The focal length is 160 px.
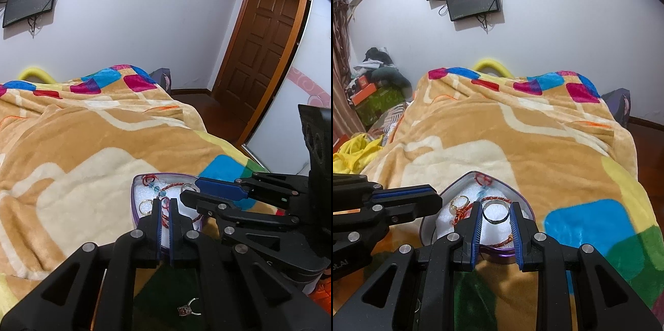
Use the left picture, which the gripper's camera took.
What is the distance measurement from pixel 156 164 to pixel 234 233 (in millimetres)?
164

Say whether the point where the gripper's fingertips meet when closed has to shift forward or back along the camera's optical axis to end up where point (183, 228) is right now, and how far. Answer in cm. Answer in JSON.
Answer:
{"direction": "back", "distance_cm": 4.4}

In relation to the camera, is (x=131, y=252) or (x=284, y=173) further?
(x=284, y=173)

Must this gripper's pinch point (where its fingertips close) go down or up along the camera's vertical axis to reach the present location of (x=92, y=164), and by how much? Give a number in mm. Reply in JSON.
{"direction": "up", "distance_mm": 35}

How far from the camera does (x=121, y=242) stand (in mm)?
71

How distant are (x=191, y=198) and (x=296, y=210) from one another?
3.90 inches

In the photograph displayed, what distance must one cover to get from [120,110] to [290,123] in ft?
3.552

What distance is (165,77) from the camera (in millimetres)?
1214

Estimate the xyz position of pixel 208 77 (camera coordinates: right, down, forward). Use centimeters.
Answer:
(58.1, -119.8, 184.8)

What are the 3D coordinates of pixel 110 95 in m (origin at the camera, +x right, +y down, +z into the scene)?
(-0.203, -0.256, 0.508)

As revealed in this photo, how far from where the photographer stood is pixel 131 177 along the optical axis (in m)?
0.212

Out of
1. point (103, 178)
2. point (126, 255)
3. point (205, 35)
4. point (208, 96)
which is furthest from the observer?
point (208, 96)

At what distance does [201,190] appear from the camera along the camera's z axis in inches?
6.74

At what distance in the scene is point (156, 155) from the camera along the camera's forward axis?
0.246m

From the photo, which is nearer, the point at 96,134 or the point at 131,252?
the point at 131,252

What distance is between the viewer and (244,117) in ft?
5.502

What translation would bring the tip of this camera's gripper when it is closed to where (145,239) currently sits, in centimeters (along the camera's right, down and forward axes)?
(-1.2, 0.6, -5.3)

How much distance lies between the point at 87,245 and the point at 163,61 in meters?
1.662

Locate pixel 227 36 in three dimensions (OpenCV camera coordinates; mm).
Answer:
(770, -1621, 1353)

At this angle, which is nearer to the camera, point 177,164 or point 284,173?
point 177,164

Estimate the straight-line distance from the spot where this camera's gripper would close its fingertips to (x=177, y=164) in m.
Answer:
0.116

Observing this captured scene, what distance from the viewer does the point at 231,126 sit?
5.245 ft

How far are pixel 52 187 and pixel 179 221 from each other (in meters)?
0.176

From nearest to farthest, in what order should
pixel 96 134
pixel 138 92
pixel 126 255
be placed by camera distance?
1. pixel 126 255
2. pixel 96 134
3. pixel 138 92

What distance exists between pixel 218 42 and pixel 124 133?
2024mm

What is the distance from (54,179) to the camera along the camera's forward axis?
17.3cm

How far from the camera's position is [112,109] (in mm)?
292
